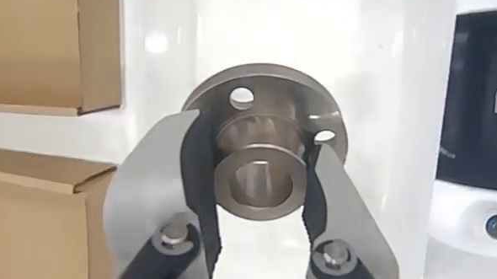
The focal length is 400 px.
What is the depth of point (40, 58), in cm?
37.5
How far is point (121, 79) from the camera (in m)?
0.37
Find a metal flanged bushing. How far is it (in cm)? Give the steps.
Location: (269, 115)
Edges: (246, 66), (297, 208)
Span in the image = sqrt((297 - 246)**2 + (208 - 66)**2) = 151 px
True span ~ 4.7 cm
Distance = focal length * true span / span in the image = 400 * 4.7 / 151 = 12.5 cm
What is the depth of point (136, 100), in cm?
37.1
